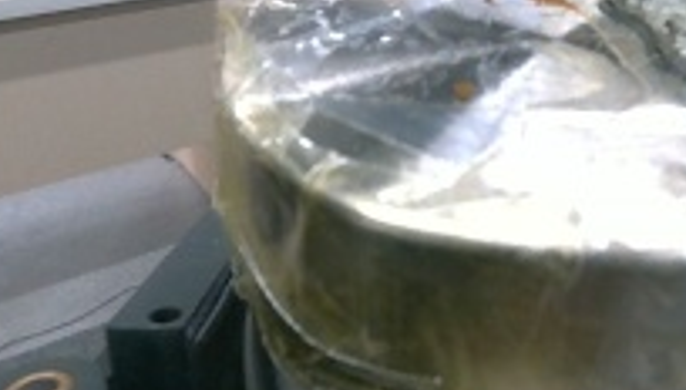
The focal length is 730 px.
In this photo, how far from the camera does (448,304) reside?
4.6 cm

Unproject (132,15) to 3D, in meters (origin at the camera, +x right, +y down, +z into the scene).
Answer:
(-0.396, -0.346, 1.466)

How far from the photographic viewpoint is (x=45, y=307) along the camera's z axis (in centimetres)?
170.6

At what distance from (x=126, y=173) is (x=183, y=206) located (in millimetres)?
269

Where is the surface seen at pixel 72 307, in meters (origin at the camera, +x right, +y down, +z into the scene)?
(-0.583, 0.247, 1.699)

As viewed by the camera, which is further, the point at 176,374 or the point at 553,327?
the point at 176,374

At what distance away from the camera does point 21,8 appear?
53.52 inches

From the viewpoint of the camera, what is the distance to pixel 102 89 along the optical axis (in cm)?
150.2

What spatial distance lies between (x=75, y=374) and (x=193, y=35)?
153.1 cm

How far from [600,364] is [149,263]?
1.832m

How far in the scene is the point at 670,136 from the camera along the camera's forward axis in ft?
0.165

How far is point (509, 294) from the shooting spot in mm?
45

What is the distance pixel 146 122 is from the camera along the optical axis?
1577mm

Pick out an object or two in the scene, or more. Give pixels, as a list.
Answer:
- foil-wrapped jar lid (543, 200)

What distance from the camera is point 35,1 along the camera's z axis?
4.483 ft

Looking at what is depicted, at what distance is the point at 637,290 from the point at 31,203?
2.200 metres

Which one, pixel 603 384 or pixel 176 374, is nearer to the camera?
pixel 603 384
